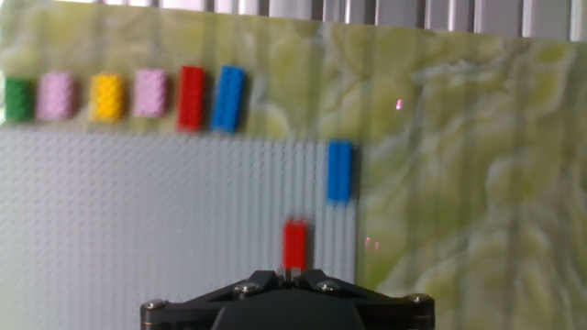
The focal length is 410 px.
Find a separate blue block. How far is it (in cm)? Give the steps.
Pixel: (229, 95)
Endpoints: (223, 131), (234, 67)
Apparent size = sqrt((234 - 223)^2 + (131 - 67)^2) = 65 px
True size ≈ 4.7 cm
Distance = focal length * true size / apparent size = 410 * 4.7 / 65 = 29.6 cm
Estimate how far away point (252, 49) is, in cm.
30.8
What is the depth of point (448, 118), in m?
0.32
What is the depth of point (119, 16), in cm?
30.3
